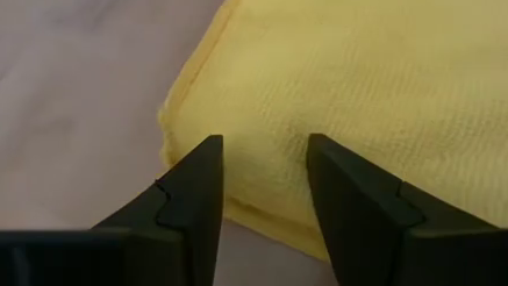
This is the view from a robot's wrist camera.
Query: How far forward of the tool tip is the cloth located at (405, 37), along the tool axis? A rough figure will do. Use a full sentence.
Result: Measured along the approach axis, the fingertips are short of the cloth located at (405, 37) by 2 cm.
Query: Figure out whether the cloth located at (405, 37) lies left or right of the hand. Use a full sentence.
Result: Relative to the gripper, the cloth located at (405, 37) is on the right.
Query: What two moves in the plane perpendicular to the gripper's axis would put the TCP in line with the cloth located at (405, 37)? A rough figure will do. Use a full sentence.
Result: In the gripper's own frame, pointing the fingers straight at the cloth located at (405, 37) calls for a shift of 4 cm right and 3 cm up.
